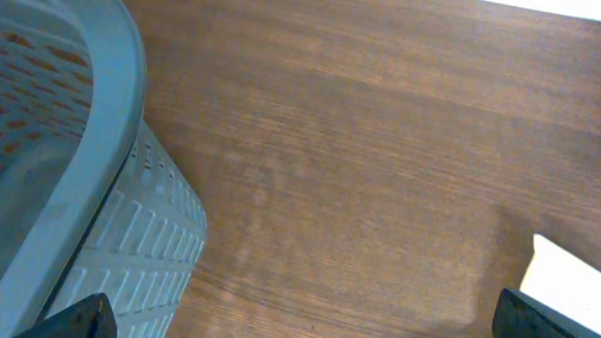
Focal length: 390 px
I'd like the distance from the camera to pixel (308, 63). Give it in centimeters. 47.4 centimeters
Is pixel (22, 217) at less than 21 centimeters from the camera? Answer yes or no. No
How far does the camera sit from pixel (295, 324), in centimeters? 38.0 centimeters
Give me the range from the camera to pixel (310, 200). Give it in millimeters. 419 millimeters
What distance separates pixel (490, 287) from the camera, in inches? 14.8 inches
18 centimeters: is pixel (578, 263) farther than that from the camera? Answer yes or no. Yes
